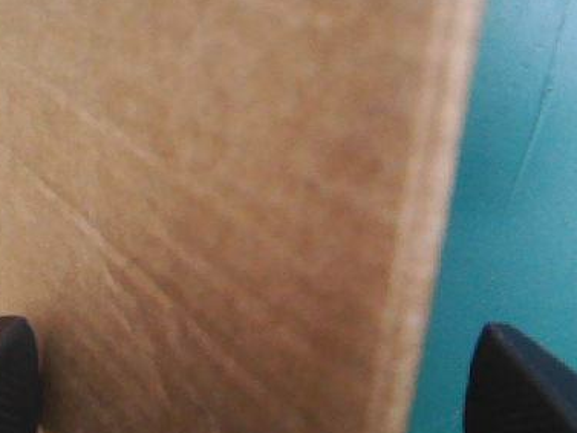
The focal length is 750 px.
Input: From the camera's viewpoint, is the surface at 469,201 closer in than the surface at 14,430?
Output: No
Input: Tell me the distance from the viewpoint to the surface at 541,280. A rough figure will do. Answer in a sentence.
Output: From where the picture was taken, the surface at 541,280 is about 176 millimetres away.
Input: Depth of the surface at 481,166 from the viewer? A rough figure will do. Answer in a sentence.
Output: The range from the camera to the surface at 481,166 is 168 millimetres.
Input: How much farther from the camera is the surface at 459,381 than the surface at 531,60? A rough figure will do. Answer in a sentence.
Output: The surface at 459,381 is farther from the camera than the surface at 531,60 by 30 millimetres.
Input: Range to the surface at 490,133? A rough figure will do. Answer in a sentence.
Output: The distance between the lens and the surface at 490,133 is 165 millimetres.
Input: Any idea how far the surface at 469,201 is from the surface at 541,280? A rough figure will do. Answer in a sentence.
Output: The Euclidean distance from the surface at 469,201 to the surface at 541,280 measures 25 millimetres.
